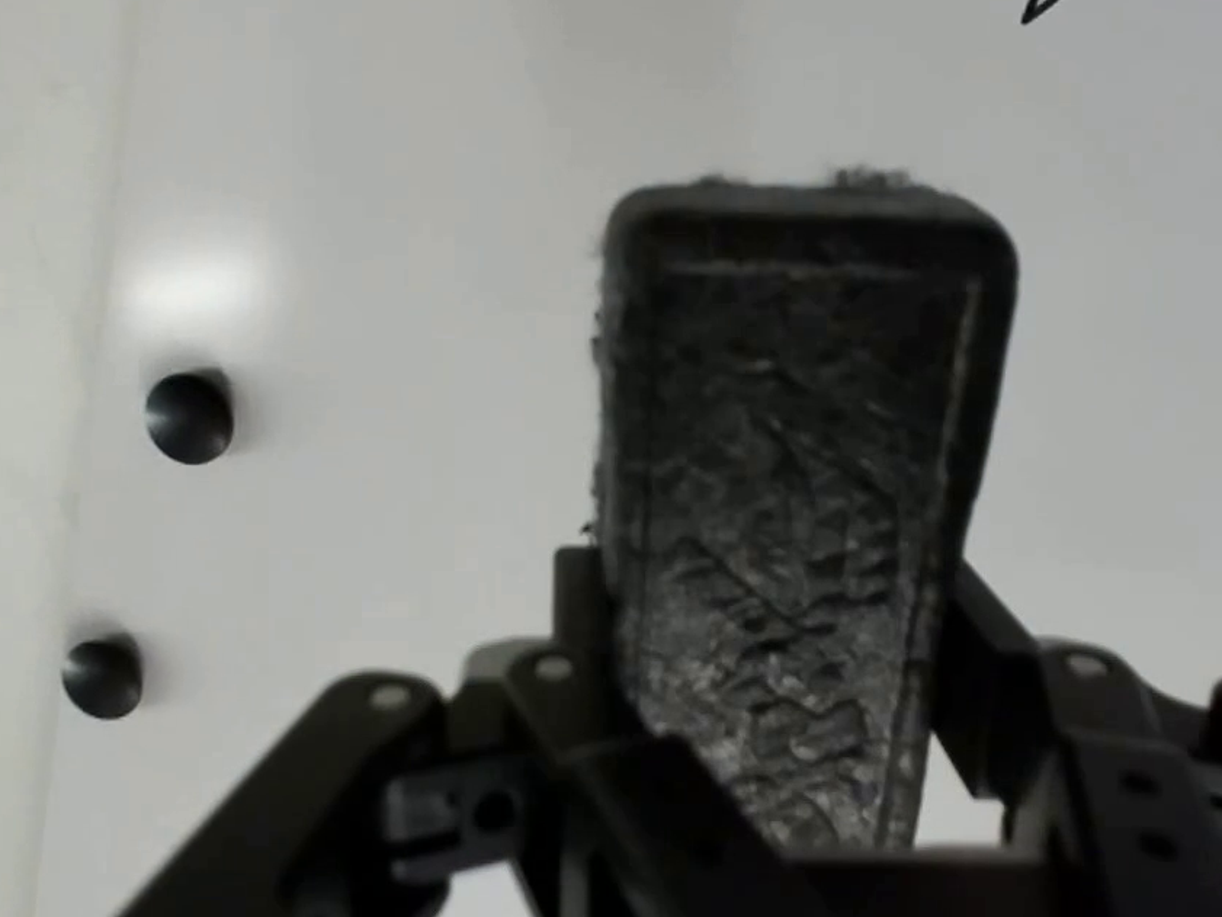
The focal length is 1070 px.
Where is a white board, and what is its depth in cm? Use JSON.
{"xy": [404, 404], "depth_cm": 34.3}
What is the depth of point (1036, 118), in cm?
29.7
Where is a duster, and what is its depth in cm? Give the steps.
Location: (794, 462)
Edges: (595, 489), (967, 527)
Span in pixels = sqrt((967 - 595)**2 + (527 - 489)**2) = 374 px
Actual span ~ 4.8 cm
Depth = focal length * actual span / span in pixels = 1070 * 4.8 / 374 = 13.7 cm
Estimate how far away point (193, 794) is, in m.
0.387
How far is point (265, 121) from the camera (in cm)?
32.9
